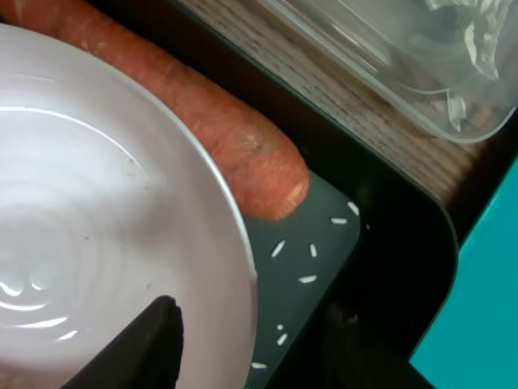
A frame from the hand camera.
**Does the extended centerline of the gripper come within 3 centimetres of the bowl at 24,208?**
nope

